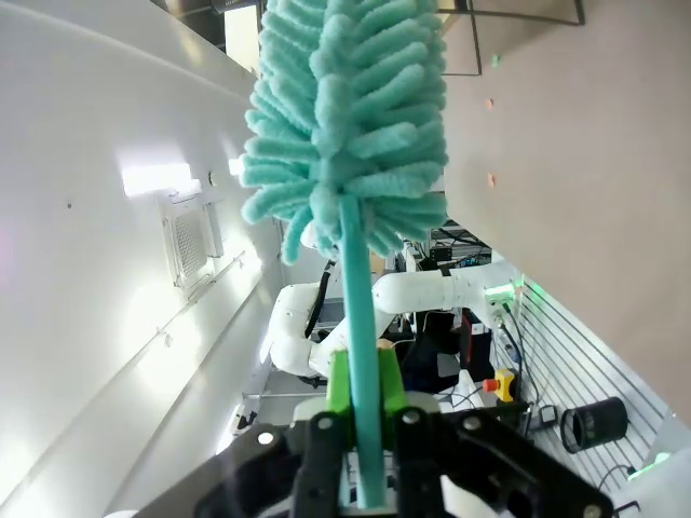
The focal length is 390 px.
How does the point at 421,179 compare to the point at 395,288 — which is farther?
the point at 395,288

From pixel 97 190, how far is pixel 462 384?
7.176 feet

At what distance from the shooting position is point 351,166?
5.00 inches

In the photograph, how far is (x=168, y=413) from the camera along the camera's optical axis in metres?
2.48

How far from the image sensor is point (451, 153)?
1048 millimetres

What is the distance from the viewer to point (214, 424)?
3.18 metres

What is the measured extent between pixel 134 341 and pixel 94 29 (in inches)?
79.11

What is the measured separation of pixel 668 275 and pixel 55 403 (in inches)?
86.63

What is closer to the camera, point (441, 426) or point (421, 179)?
point (441, 426)

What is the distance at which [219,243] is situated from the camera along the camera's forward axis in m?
3.69

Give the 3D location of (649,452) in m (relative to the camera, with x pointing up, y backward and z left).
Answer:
(-0.277, -0.403, -0.454)

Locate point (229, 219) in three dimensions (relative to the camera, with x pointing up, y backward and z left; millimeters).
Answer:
(527, -4130, 1281)

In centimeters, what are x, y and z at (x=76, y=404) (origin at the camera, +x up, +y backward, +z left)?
(-71.6, -159.9, 141.1)

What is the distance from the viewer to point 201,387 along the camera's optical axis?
3060 mm

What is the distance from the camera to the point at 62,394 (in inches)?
59.70

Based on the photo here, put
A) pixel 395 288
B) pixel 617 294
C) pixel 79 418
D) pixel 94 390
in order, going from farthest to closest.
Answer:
pixel 94 390, pixel 79 418, pixel 395 288, pixel 617 294

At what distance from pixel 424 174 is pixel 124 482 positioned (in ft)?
8.34

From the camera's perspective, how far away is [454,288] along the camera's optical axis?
1.00 m

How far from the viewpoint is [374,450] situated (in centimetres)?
11.1

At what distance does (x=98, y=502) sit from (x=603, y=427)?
2.31 metres

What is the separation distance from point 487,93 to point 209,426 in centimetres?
330.4

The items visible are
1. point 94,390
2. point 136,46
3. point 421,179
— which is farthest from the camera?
point 136,46
